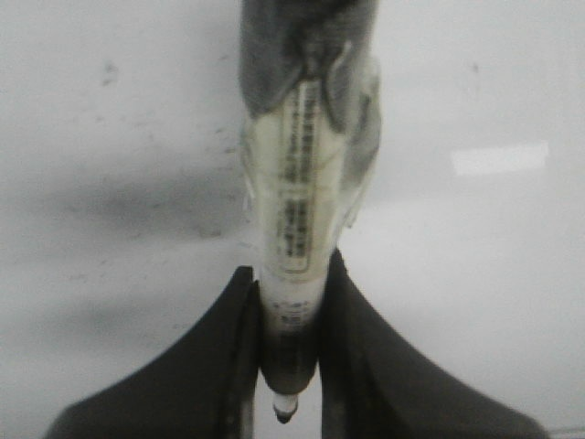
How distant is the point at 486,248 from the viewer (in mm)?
162

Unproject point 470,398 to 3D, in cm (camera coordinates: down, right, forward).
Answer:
(2.9, 2.6, 6.7)

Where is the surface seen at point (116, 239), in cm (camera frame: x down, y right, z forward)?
(1.3, -6.2, 15.9)

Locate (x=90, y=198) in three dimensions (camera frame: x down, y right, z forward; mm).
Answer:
(-1, -65, 147)

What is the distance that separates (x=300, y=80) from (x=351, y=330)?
0.158 ft

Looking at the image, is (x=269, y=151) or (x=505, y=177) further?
(x=505, y=177)

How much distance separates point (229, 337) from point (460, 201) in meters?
0.097

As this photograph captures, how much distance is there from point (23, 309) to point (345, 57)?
17.5 centimetres

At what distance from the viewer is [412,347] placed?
0.083 m

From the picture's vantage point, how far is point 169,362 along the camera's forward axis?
0.074 meters

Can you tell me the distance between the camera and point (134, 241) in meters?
0.160

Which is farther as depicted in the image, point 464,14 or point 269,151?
point 464,14

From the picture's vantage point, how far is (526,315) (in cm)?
17.7

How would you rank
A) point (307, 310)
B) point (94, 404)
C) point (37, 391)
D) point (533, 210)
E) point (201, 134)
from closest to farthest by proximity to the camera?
1. point (94, 404)
2. point (307, 310)
3. point (201, 134)
4. point (533, 210)
5. point (37, 391)

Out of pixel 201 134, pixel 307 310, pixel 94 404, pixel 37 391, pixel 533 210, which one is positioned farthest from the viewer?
pixel 37 391

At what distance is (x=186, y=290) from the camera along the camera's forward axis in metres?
0.176

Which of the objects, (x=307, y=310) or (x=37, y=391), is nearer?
(x=307, y=310)

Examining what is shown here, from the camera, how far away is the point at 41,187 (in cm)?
14.4

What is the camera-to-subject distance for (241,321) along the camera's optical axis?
0.293 feet

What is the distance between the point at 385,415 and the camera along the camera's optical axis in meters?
0.064

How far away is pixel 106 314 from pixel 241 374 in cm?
12.0

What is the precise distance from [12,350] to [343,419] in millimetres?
165

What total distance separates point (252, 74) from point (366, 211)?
9.0cm
